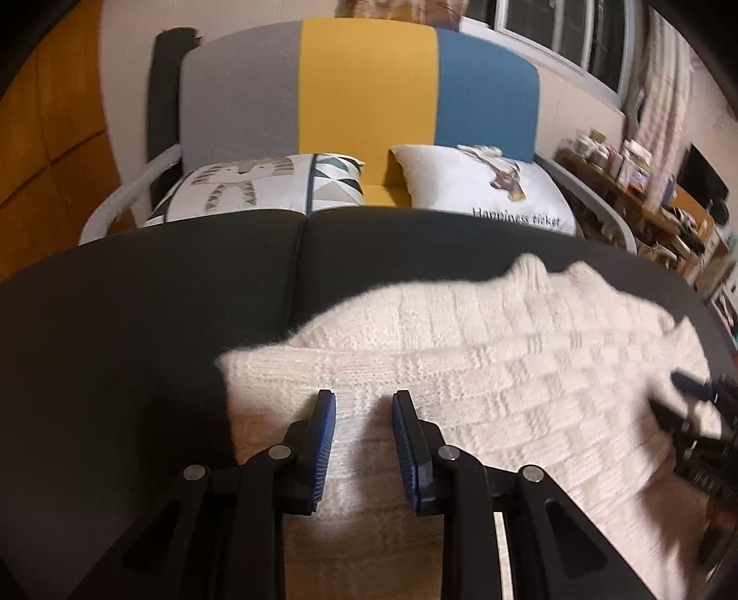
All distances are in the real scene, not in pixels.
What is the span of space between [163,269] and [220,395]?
0.509 ft

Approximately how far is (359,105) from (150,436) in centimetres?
81.8

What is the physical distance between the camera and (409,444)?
0.084m

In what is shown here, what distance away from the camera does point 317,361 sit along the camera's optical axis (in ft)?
0.452

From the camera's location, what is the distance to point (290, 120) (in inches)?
24.22

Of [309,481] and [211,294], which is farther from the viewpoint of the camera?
[211,294]

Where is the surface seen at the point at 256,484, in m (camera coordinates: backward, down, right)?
(-0.063, 0.043, -0.028)

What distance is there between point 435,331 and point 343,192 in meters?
0.465

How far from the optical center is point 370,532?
0.093 meters

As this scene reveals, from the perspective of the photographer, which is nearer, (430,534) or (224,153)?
(430,534)

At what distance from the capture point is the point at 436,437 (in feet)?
0.292

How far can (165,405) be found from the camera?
0.462ft

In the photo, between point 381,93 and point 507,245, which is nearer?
point 507,245

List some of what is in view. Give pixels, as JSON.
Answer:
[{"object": "pale tubular armrest", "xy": [124, 198]}]

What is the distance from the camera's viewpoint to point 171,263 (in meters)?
0.224

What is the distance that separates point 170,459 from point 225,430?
0.134ft

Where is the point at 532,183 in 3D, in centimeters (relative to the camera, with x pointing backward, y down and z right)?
(-60.2, -37.6, 45.6)

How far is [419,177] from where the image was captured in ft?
2.017
